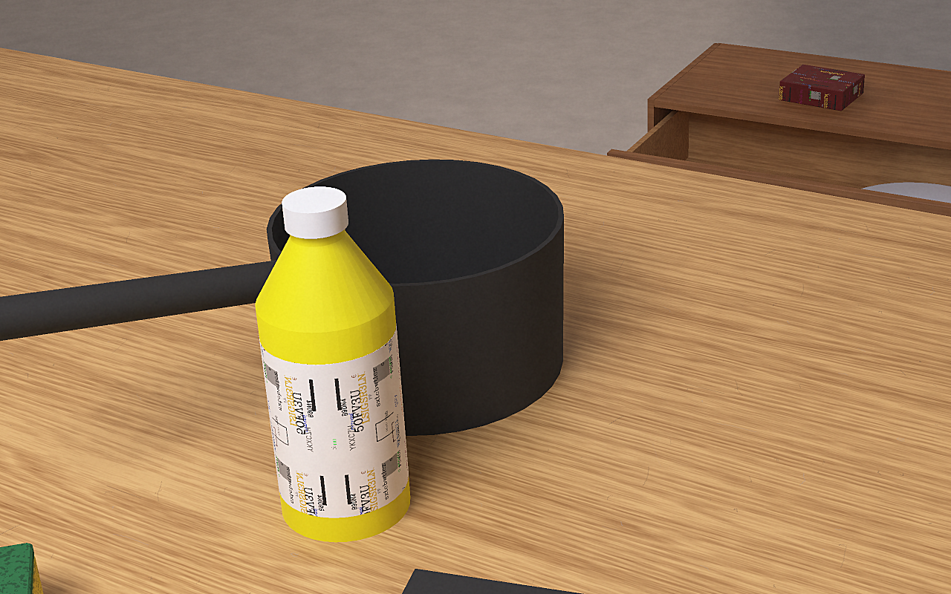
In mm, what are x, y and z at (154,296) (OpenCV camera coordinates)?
(-165, 0, 790)

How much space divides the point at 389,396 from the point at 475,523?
0.084m

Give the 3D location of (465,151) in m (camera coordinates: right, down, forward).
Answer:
(-0.008, -0.114, 1.211)

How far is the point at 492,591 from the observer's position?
0.628 metres

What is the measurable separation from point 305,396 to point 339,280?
0.196 ft

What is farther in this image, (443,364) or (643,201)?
(643,201)

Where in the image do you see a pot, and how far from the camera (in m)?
(409, 235), 0.975 m

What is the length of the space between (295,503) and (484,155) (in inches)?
19.42

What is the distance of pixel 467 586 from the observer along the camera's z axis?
63.2 centimetres

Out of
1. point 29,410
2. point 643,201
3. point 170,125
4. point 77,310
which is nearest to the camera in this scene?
point 77,310

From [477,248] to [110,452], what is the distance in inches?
10.35

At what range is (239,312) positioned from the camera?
99.1 cm

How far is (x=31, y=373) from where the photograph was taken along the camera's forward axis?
93.4cm

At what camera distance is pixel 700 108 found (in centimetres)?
195.6

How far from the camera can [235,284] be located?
2.677 ft

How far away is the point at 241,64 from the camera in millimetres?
3946

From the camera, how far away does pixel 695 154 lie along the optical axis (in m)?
2.087

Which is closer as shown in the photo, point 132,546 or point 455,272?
point 132,546
